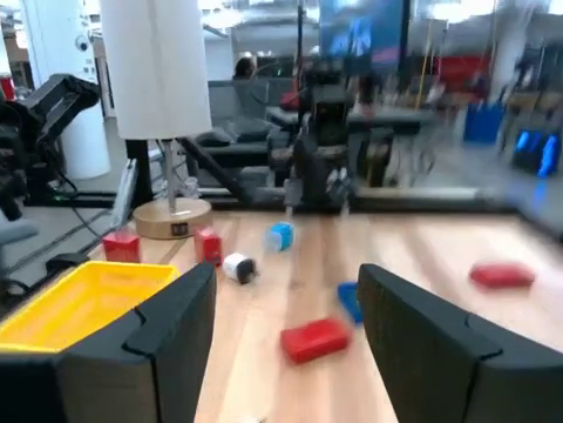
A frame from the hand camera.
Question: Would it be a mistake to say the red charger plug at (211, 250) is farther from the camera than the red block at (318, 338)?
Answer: no

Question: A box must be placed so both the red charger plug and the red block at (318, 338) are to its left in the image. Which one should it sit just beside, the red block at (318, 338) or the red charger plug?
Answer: the red block

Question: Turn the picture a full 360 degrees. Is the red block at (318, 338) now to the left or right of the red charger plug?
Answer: right

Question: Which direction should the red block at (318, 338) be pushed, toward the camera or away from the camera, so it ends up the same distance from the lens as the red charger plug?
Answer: away from the camera

